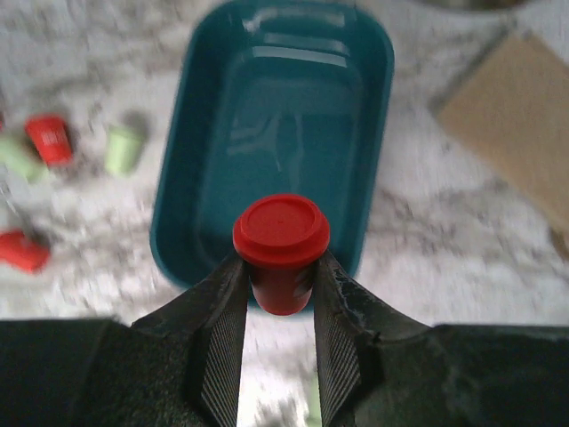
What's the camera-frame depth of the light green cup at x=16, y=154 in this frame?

roughly 33.2 cm

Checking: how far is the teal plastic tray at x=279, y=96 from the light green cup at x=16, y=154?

roughly 25.9 cm

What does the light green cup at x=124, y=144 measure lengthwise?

roughly 4.5 cm

